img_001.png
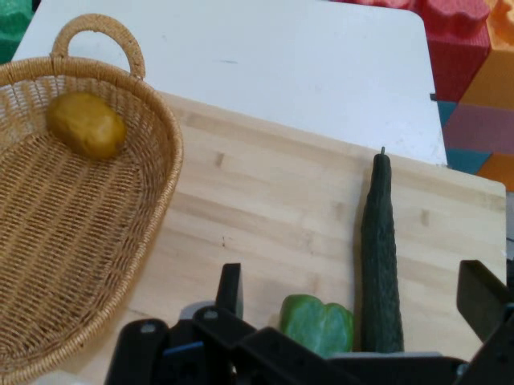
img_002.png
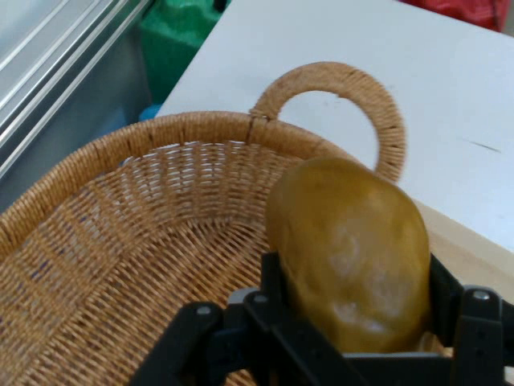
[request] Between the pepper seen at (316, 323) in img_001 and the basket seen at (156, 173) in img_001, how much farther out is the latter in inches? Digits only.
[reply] 5.2
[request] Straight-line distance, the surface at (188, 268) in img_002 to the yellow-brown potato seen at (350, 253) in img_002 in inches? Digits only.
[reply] 8.4
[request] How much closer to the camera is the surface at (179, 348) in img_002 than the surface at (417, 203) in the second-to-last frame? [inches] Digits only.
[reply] 17.9
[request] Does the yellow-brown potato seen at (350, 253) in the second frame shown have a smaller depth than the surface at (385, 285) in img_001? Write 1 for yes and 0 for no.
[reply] 1
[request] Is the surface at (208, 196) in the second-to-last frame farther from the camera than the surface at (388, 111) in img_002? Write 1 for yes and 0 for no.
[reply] 1
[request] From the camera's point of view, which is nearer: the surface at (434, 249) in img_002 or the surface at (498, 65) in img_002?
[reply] surface at (434, 249) in img_002
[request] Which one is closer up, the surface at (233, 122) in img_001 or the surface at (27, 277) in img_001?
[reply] surface at (27, 277) in img_001
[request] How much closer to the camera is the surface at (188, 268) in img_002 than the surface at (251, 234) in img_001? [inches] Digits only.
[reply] 7.2
